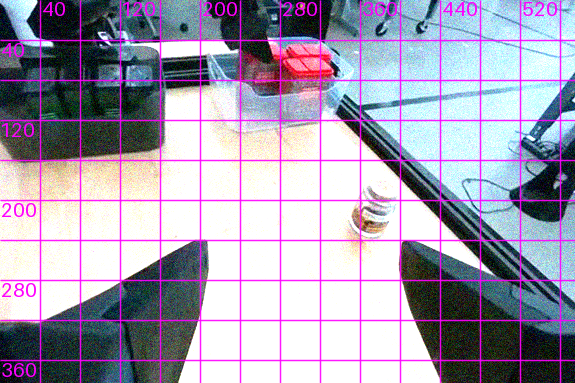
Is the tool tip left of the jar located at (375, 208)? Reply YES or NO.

YES

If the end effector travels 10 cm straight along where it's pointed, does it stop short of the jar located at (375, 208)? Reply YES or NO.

YES

